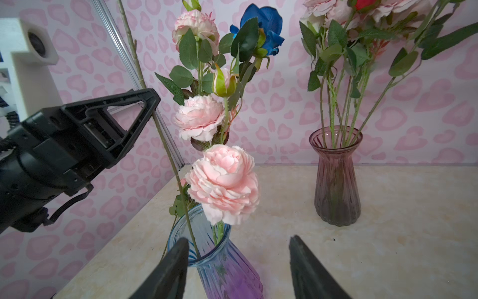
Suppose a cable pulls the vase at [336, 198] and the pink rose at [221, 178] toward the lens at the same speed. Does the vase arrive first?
no
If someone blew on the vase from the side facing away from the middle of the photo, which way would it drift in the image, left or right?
left
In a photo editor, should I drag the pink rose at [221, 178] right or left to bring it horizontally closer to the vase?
right
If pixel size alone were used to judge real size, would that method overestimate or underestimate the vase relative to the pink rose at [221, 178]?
underestimate
